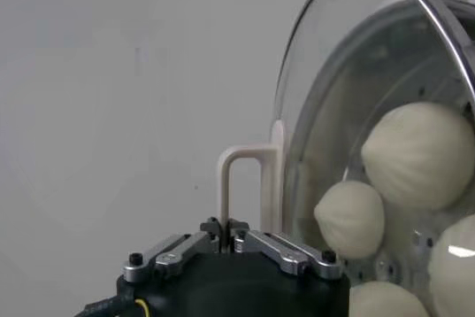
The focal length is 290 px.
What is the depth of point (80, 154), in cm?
52.4
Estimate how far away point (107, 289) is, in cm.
54.2
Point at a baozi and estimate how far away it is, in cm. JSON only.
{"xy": [418, 154], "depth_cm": 19.4}
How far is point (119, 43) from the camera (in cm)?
51.1
